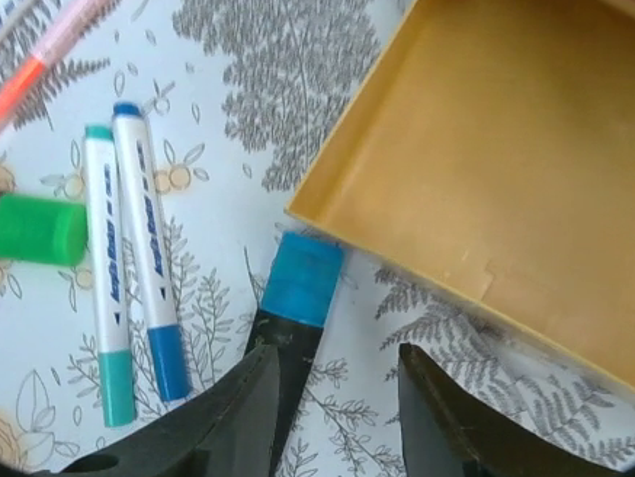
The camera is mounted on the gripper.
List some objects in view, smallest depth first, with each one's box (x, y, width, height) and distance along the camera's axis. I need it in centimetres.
1. black marker with blue cap: [246, 233, 98, 244]; 22.0 cm
2. white and blue marker: [113, 102, 77, 301]; 23.0 cm
3. white and blue marker: [84, 125, 53, 303]; 23.0 cm

